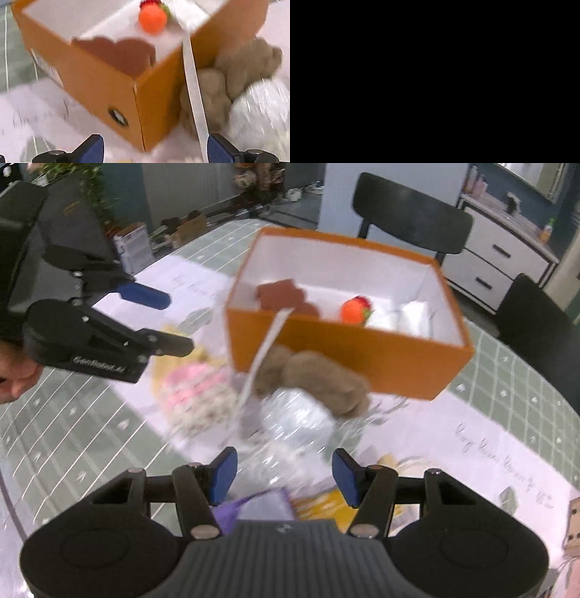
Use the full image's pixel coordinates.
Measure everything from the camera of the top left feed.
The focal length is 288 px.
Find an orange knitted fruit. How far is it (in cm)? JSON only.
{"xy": [153, 18], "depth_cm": 39.8}
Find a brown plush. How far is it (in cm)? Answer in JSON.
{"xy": [245, 64], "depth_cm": 24.0}
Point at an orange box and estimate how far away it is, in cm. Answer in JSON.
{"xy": [92, 68], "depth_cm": 24.1}
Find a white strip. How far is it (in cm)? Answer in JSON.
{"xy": [196, 99], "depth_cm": 24.6}
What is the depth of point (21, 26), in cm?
31.7
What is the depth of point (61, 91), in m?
0.359
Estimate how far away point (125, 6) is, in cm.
46.9
